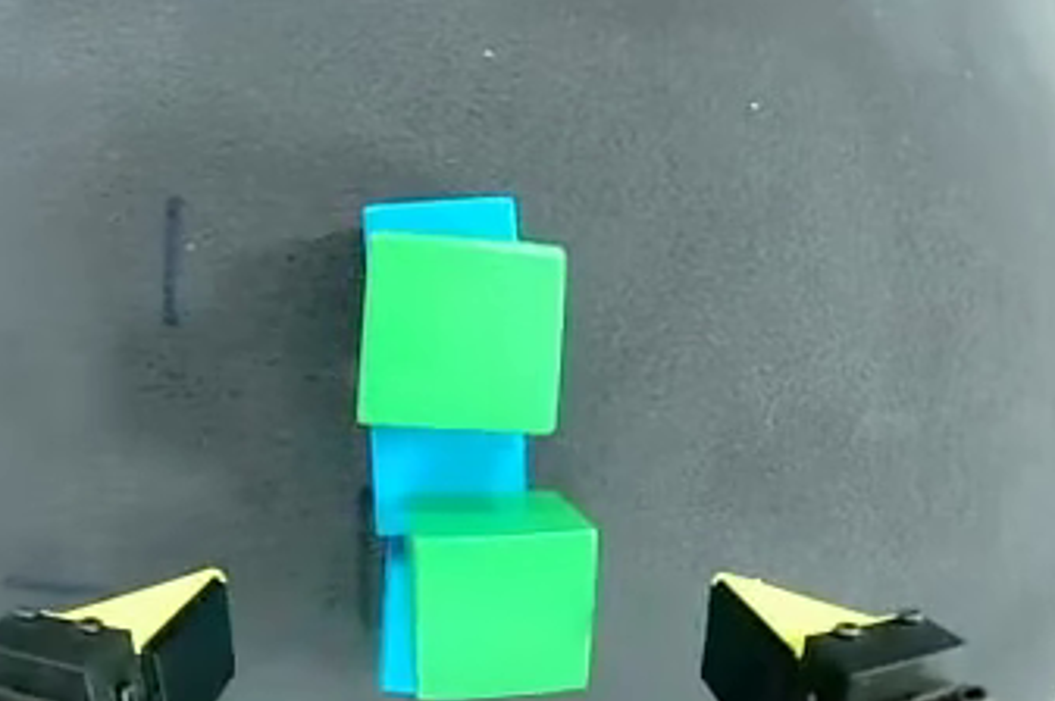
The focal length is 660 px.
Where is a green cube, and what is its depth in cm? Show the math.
Position in the image: (458, 345)
Edge pixels: (365, 327), (562, 339)
Apparent size = sqrt((562 - 365)^2 + (339 - 327)^2) = 197 px
Physical size: about 3.0 cm
Depth = focal length * physical size / apparent size = 660 * 3.0 / 197 = 10.1 cm
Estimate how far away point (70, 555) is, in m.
0.148
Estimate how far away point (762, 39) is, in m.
0.168
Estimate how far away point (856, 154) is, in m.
0.173
